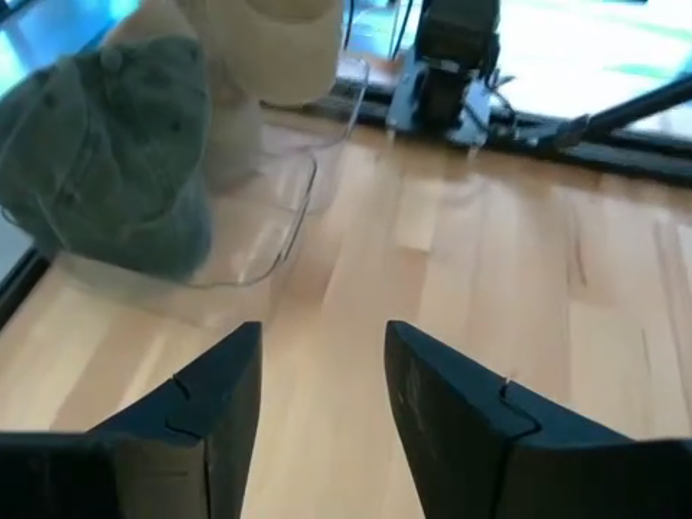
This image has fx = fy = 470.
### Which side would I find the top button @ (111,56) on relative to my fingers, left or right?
left

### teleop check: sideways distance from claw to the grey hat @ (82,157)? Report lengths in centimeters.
left: 16.2 cm

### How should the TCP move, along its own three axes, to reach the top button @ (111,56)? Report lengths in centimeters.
left: 14.3 cm, then up: 8.3 cm, then forward: 29.0 cm

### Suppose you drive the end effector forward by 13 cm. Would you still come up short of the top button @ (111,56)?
yes

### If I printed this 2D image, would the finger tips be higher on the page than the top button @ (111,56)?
no

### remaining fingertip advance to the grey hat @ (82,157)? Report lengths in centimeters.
25.7 cm

